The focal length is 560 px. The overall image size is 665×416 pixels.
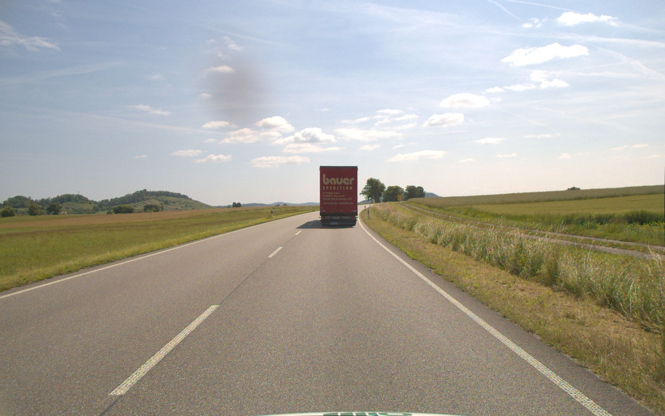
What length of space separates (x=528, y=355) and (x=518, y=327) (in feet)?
4.57

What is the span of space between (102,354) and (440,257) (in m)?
11.5

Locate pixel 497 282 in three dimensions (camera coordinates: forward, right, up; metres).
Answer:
(10.98, 3.14, -1.45)

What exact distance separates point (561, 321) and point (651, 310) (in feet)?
4.54

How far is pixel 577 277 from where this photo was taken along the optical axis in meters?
10.1

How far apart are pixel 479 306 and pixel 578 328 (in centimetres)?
194

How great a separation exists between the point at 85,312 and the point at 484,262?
34.4ft

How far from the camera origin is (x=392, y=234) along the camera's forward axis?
93.1 feet

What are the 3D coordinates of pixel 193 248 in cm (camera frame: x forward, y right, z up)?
(1996, -517, -148)

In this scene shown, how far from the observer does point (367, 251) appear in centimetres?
1850

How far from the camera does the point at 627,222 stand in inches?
1074

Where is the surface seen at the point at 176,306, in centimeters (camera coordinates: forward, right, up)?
(834, -240, -145)

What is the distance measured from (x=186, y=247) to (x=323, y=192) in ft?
56.8

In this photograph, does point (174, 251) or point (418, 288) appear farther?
point (174, 251)

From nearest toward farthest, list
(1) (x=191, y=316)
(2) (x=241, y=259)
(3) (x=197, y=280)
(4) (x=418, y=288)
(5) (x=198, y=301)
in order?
(1) (x=191, y=316)
(5) (x=198, y=301)
(4) (x=418, y=288)
(3) (x=197, y=280)
(2) (x=241, y=259)

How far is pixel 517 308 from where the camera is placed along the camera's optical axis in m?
8.10

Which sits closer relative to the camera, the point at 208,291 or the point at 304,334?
the point at 304,334

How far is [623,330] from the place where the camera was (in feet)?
22.9

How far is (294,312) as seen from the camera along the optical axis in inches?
313

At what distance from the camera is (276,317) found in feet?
25.2

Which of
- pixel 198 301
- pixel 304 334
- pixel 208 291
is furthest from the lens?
pixel 208 291

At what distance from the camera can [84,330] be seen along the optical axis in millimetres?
6763

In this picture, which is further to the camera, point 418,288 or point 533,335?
point 418,288
